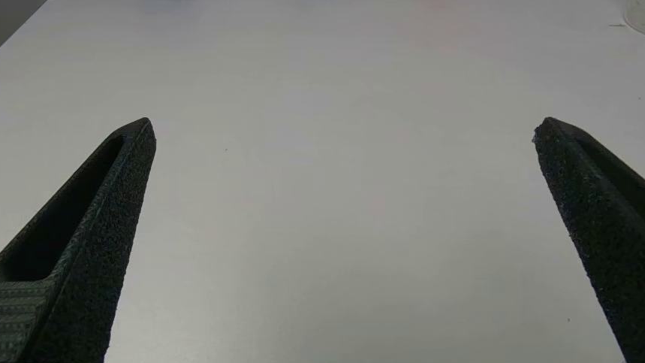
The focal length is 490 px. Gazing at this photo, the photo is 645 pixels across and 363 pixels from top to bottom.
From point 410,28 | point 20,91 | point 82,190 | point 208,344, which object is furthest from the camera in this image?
point 410,28

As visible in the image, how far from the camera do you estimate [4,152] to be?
1.029 ft

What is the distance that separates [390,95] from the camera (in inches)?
14.31

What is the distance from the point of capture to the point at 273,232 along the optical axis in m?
0.271

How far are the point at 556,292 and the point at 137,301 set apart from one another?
0.208 meters

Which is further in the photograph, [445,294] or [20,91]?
[20,91]

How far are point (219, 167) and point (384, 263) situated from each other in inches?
4.70

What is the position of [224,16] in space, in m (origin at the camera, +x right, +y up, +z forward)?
(-0.094, 0.159, 0.453)

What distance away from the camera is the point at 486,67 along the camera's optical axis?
39.3cm

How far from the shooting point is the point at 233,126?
33.5cm

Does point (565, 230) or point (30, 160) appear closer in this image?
point (565, 230)

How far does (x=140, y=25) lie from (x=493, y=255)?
36.6cm

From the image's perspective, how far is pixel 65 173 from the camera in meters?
0.300

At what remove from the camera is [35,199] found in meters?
0.285

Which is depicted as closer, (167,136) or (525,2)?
(167,136)

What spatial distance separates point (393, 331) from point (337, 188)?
3.70 inches

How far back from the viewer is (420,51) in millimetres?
409

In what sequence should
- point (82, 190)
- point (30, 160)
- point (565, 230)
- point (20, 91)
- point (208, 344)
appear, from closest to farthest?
point (82, 190), point (208, 344), point (565, 230), point (30, 160), point (20, 91)

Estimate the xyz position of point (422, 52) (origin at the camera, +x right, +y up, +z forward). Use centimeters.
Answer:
(8.5, 10.9, 40.7)

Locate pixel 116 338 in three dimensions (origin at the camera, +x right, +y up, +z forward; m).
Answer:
(-0.096, -0.072, 0.226)

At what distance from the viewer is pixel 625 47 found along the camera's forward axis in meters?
0.420

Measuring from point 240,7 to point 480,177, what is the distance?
29.6 centimetres

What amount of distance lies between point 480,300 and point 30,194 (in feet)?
0.864
